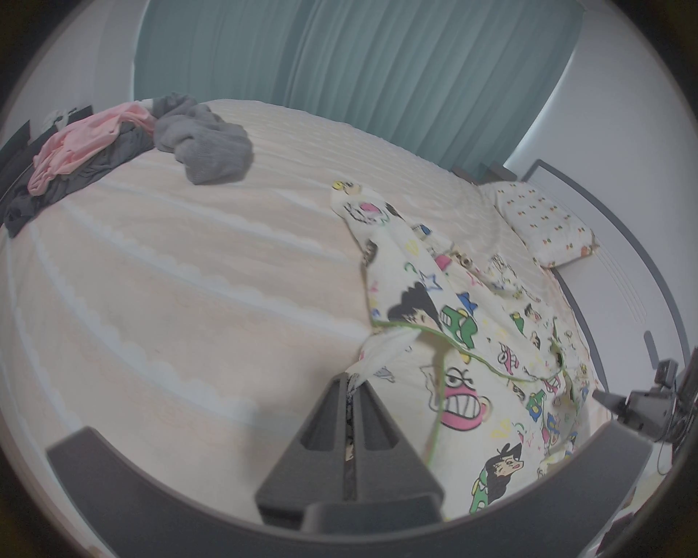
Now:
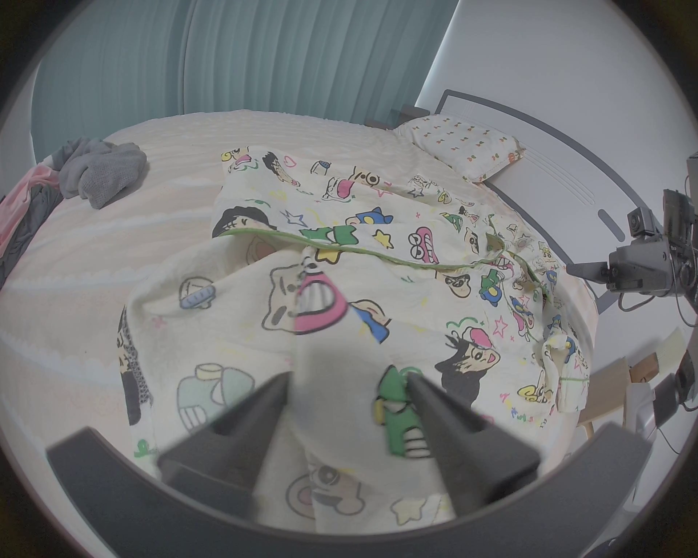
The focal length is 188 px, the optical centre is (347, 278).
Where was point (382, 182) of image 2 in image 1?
[473, 267]
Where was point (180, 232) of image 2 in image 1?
[285, 260]
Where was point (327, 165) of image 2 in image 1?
[427, 231]
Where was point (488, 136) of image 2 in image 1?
[568, 221]
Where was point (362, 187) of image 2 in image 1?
[458, 268]
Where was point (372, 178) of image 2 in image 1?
[466, 260]
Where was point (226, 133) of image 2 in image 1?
[331, 148]
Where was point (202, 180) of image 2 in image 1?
[309, 201]
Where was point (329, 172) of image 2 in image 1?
[429, 239]
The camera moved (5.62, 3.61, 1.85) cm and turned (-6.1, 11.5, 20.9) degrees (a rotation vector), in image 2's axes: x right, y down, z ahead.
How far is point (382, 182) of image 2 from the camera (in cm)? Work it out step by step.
In image 1: (473, 267)
Lens distortion: too large to triangulate
Depth by eye ≈ 22.6 cm
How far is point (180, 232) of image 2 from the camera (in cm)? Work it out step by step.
In image 1: (285, 260)
Lens distortion: too large to triangulate
Depth by eye ≈ 13.2 cm
